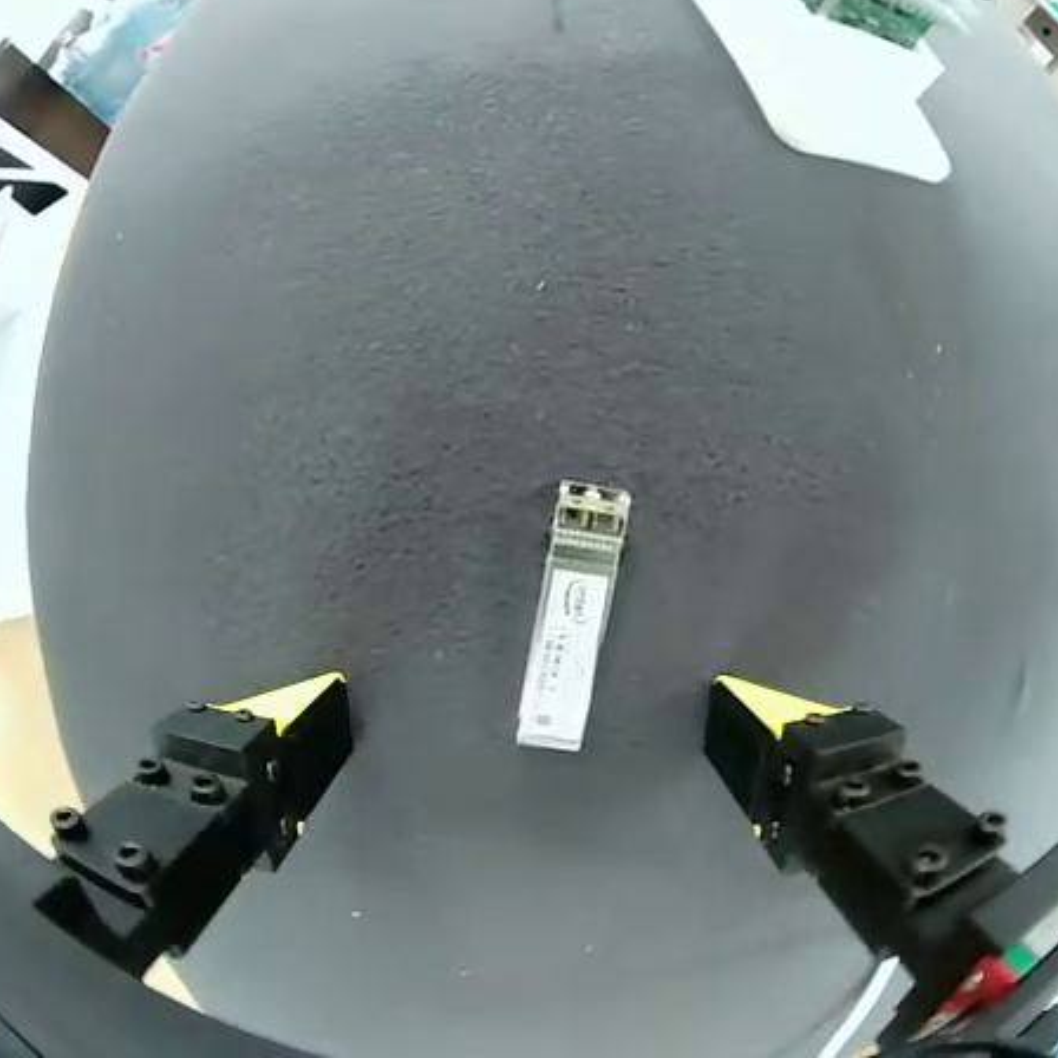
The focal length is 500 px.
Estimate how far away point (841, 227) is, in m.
0.105
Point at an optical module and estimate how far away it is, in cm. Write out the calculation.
Position in the image: (570, 619)
Endpoints: (537, 610), (607, 623)
Apparent size = √((607 − 537)² + (623 − 610)²) = 71 px
Real size ≈ 1.5 cm
Depth = focal length × real size / apparent size = 500 × 1.5 / 71 = 10.6 cm
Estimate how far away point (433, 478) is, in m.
0.106
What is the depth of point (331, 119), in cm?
10.8
